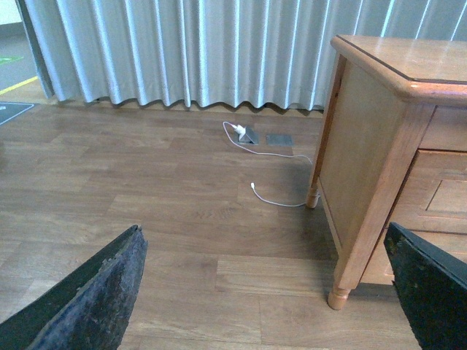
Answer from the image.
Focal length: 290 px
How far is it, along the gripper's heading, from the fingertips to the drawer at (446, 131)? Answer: Close to 292 mm.
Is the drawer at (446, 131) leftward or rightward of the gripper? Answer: Right, that's it.
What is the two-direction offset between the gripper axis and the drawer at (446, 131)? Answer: You'd move 281 mm to the right and 70 mm down.
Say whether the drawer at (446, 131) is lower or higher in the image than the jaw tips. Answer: The drawer at (446, 131) is higher in the image.
